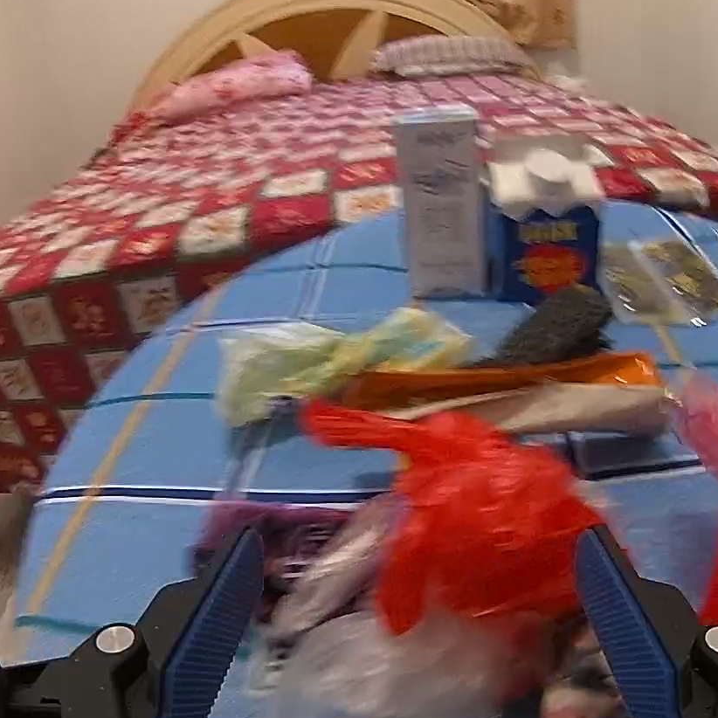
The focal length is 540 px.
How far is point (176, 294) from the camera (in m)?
0.616
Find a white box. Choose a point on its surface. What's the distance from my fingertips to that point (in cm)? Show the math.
Where the fingertips would meet: pixel (417, 537), depth ≈ 13.1 cm
White box: pixel (439, 158), depth ≈ 32.0 cm
Forward = object depth − fingertip depth = 32.0 − 13.1 = 18.9 cm
Right of the fingertips ≈ 1.4 cm
Down from the fingertips ≈ -18.6 cm
Total distance = √(forward² + right² + down²) = √(18.9² + 1.4² + (-18.6)²) = 26.6 cm
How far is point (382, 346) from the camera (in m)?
0.288
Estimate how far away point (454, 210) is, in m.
0.342
